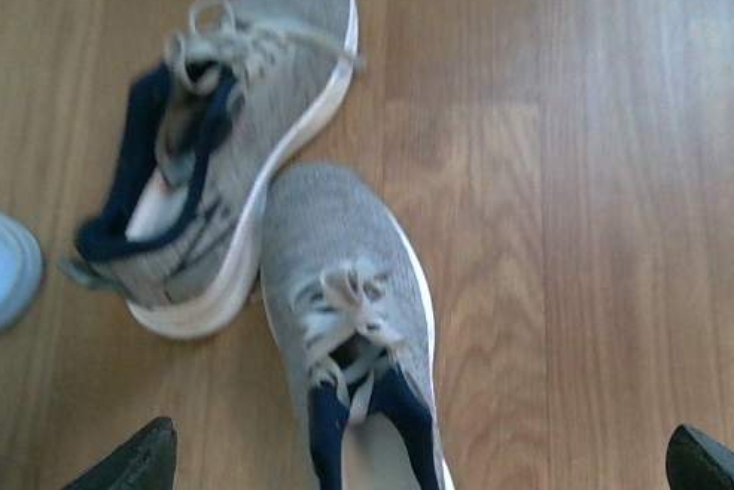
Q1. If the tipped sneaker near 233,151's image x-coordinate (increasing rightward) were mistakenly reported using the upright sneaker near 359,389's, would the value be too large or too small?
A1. too large

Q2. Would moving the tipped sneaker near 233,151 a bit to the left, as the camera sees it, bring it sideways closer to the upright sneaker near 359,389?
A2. no

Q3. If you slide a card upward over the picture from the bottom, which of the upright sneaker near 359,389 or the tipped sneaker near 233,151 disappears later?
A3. the tipped sneaker

